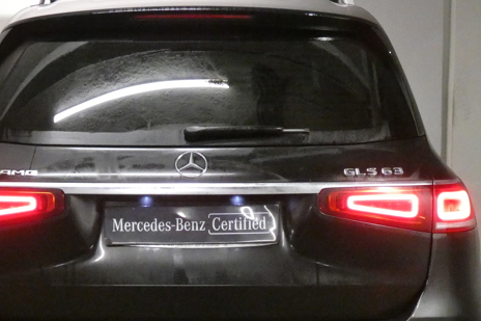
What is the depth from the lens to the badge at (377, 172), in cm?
436.5
